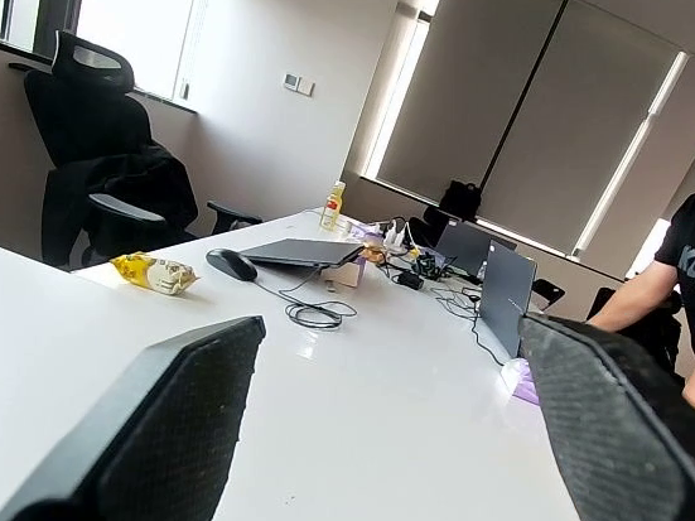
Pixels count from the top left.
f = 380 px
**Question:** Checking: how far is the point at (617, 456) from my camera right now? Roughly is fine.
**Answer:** 5 centimeters.

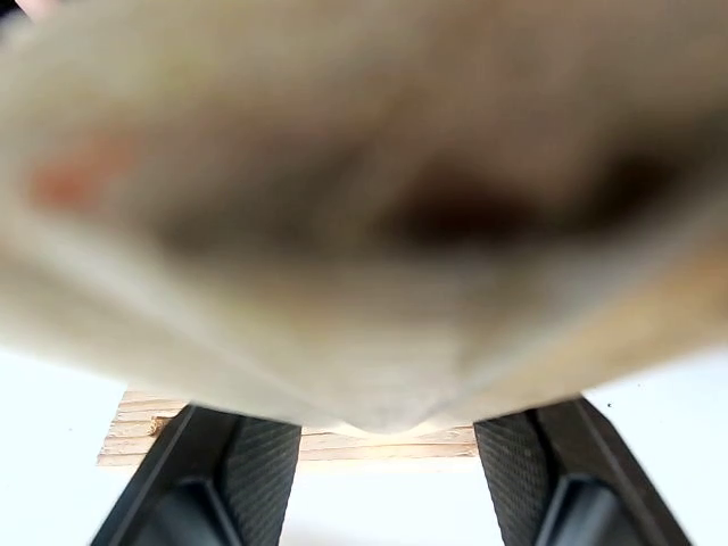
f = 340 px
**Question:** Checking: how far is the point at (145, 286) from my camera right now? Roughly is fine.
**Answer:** 7 centimeters.

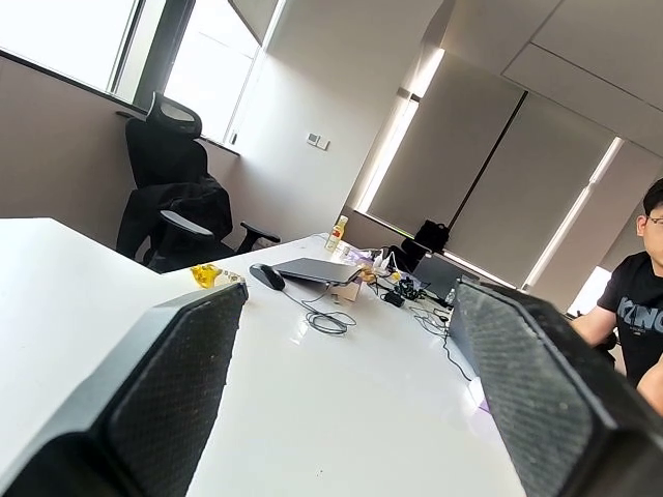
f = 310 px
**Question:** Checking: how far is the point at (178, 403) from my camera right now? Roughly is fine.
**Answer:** 6 centimeters.

